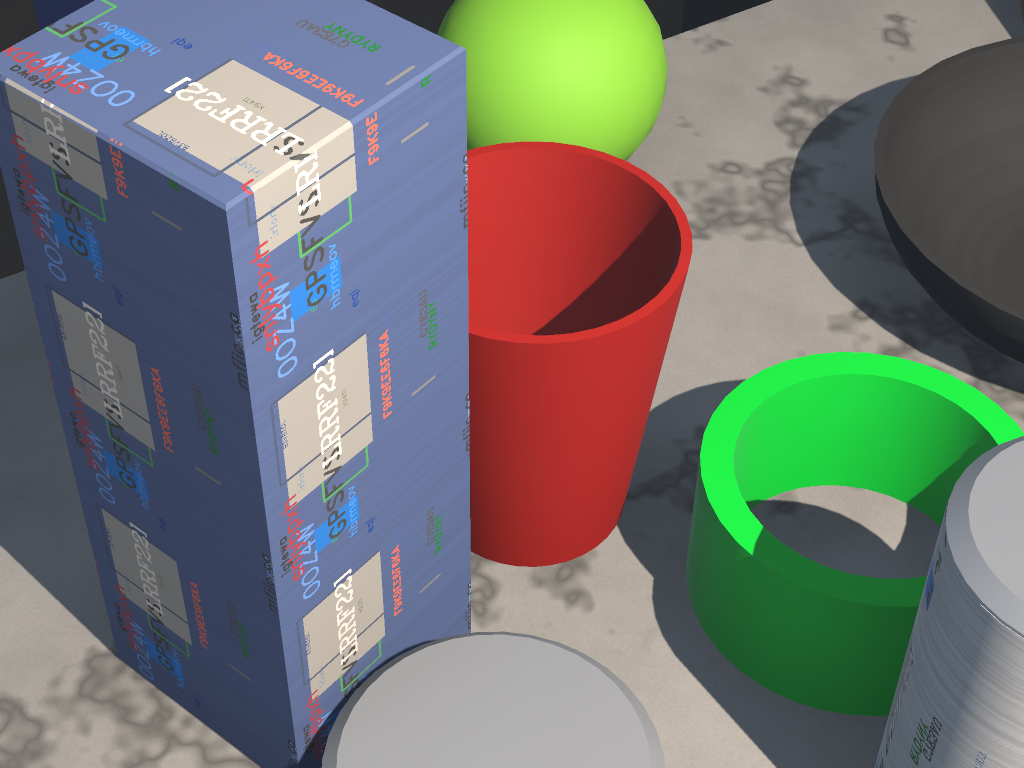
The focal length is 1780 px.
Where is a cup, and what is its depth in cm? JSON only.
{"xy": [570, 390], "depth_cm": 46.1}
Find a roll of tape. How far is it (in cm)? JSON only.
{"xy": [819, 442], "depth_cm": 53.5}
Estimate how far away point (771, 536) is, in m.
0.471
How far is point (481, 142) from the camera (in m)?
0.617
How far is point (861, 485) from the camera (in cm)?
54.8
